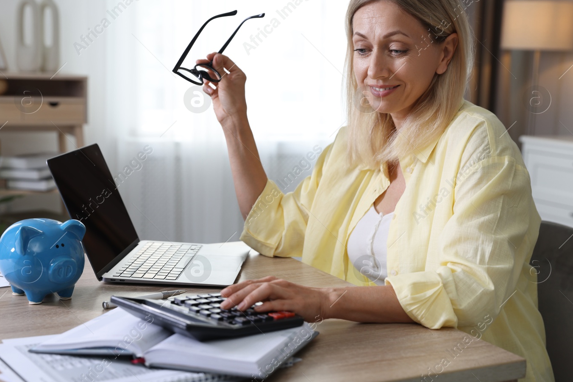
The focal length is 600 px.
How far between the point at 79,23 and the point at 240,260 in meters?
2.26

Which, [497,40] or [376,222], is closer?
[376,222]

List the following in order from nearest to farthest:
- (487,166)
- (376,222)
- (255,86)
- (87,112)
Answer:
(487,166) → (376,222) → (87,112) → (255,86)

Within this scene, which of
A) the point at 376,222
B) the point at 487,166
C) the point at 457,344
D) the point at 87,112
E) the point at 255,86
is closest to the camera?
the point at 457,344

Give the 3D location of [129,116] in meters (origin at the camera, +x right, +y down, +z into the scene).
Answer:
(-0.84, -0.40, 3.21)

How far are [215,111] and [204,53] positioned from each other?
190cm

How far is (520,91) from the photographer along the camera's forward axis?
391 cm

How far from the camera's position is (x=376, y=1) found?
121cm

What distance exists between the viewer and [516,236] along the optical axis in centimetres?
98

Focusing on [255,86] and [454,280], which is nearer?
[454,280]

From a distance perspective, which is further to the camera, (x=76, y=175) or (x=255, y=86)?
(x=255, y=86)

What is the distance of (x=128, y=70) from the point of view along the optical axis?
10.4 ft

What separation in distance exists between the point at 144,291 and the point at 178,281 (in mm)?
63

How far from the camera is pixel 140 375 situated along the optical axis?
2.22 ft

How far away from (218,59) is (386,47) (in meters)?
0.39

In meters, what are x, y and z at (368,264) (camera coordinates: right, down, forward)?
(0.18, 0.16, 1.29)

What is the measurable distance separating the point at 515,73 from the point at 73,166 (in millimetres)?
3437

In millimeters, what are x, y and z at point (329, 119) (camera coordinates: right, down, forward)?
(259, -433, 3607)

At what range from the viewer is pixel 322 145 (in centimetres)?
363

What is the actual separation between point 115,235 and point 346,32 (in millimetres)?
685

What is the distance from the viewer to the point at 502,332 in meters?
1.08

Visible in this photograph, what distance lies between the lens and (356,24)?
4.17 feet

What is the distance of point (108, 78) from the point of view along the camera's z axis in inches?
124
